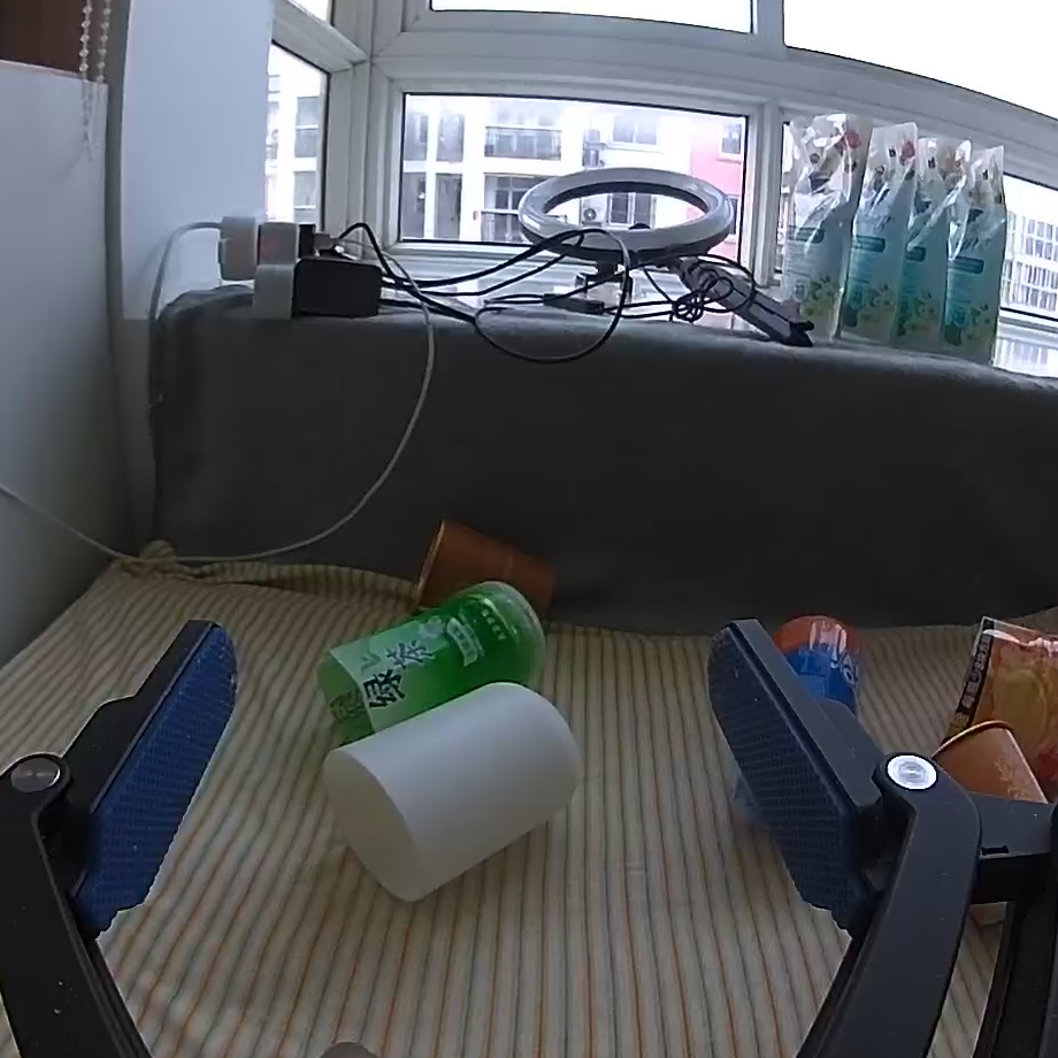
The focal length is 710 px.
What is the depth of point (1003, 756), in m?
0.23
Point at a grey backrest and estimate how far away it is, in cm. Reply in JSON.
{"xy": [694, 480], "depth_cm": 48.7}
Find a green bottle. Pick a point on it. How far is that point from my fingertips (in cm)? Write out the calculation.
Where the fingertips would meet: pixel (474, 622), depth ≈ 13.1 cm
Green bottle: pixel (483, 636), depth ≈ 36.5 cm
Ahead = object depth − fingertip depth = 36.5 − 13.1 = 23.4 cm
Right of the fingertips ≈ 0.4 cm
Down from the fingertips ≈ 7.0 cm
Straight-line distance = √(ahead² + right² + down²) = √(23.4² + 0.4² + 7.0²) = 24.4 cm
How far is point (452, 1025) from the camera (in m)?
0.20
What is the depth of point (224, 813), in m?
0.29
